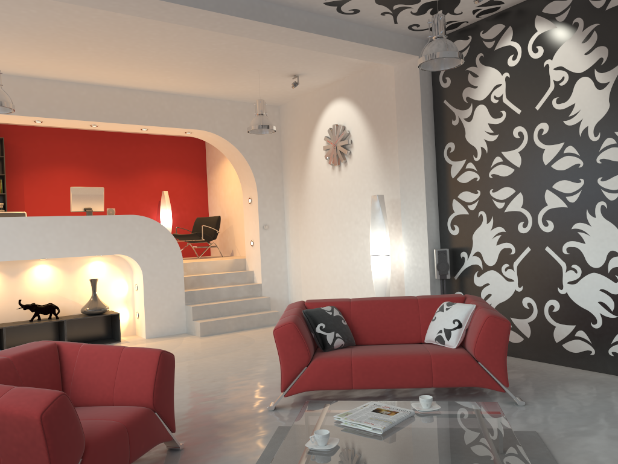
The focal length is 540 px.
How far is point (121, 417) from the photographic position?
115 inches

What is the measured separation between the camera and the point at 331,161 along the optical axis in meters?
7.67

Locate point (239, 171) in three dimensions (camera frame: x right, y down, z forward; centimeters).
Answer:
(-114, -100, 884)

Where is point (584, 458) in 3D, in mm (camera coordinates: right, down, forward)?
(1559, 1279, 3029)

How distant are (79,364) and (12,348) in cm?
39

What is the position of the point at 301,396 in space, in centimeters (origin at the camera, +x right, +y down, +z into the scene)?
(-6, 137, 446)

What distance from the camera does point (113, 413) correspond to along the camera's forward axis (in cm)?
298

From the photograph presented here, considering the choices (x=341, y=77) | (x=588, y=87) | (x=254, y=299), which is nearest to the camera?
(x=588, y=87)

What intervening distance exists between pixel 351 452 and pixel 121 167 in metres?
8.97

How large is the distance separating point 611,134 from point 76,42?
209 inches

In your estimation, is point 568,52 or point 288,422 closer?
point 288,422

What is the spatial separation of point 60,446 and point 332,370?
6.90 feet

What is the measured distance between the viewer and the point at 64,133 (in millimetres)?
9768

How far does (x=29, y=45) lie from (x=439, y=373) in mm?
5262

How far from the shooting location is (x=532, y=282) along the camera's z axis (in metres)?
5.22

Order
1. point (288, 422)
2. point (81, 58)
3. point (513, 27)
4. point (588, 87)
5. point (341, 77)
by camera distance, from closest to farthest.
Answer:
point (288, 422) < point (588, 87) < point (513, 27) < point (81, 58) < point (341, 77)

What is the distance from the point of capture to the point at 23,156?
937 centimetres

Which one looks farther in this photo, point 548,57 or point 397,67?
point 397,67

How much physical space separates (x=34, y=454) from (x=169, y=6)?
357cm

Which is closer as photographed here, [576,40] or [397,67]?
[576,40]

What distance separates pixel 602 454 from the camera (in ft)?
10.1

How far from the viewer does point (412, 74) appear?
6.15 m

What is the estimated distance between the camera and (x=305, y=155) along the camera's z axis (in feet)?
27.4
